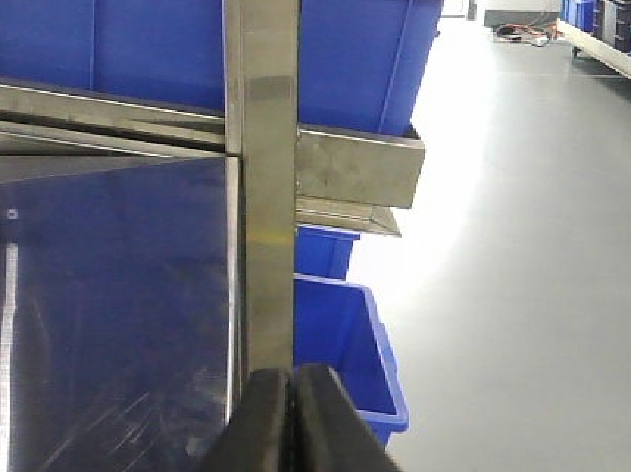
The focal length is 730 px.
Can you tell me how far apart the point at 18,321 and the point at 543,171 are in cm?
271.4

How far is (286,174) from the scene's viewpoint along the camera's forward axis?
668 mm

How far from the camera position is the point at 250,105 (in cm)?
64.0

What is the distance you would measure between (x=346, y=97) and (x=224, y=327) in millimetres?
397

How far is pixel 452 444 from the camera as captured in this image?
5.017 ft

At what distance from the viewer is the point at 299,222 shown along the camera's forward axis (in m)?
0.770

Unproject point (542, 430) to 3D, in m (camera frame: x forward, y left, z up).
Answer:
(1.576, -0.480, -0.413)

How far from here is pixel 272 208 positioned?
683 mm

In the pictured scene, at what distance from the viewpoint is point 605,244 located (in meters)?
2.353

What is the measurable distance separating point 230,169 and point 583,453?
1.189 m

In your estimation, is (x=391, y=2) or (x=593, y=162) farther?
(x=593, y=162)

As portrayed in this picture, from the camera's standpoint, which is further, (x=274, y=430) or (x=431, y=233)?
(x=431, y=233)

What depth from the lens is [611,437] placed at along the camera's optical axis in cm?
156.0

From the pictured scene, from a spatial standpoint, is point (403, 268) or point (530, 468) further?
point (403, 268)

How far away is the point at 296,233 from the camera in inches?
27.53

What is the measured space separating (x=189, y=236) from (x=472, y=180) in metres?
2.401

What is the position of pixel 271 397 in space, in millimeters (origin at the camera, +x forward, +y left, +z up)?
(103, 6, -23)

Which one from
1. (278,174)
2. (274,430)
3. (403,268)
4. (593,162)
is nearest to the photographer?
(274,430)

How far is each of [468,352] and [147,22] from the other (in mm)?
1343

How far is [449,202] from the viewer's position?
2.626 meters

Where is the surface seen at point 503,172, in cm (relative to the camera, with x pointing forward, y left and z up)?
(287.2, -73.1, 24.6)

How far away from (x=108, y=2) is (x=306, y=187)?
26.1cm

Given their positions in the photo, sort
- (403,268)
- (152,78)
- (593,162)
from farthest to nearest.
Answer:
1. (593,162)
2. (403,268)
3. (152,78)
